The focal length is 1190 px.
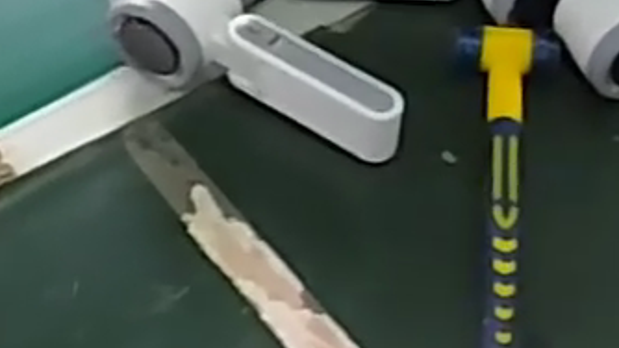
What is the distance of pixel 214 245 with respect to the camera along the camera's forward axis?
1.946ft

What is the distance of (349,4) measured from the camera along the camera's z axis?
2.286 feet

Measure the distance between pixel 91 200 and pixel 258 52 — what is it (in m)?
0.12

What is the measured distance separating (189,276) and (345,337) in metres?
0.08

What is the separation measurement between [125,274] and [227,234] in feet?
0.18

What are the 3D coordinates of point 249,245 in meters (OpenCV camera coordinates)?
(-0.030, 0.035, 0.590)

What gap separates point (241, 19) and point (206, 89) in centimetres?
4.8

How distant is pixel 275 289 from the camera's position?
0.58 meters

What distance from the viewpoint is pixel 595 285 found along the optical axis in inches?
25.02

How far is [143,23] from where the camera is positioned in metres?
0.64

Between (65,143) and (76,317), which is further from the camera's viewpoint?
(65,143)

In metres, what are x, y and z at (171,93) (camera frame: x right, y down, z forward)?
(-0.076, -0.044, 0.654)

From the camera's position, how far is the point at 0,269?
0.56 meters

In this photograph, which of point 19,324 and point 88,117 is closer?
point 19,324

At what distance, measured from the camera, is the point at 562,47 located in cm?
65.5

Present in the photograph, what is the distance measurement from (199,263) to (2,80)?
18.3 cm

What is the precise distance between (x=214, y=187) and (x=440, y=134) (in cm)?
12.4

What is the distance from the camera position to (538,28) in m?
0.66

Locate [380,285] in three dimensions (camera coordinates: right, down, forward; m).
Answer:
(0.036, 0.056, 0.606)

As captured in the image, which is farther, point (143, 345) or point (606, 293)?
point (606, 293)

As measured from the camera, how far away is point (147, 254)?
588 millimetres
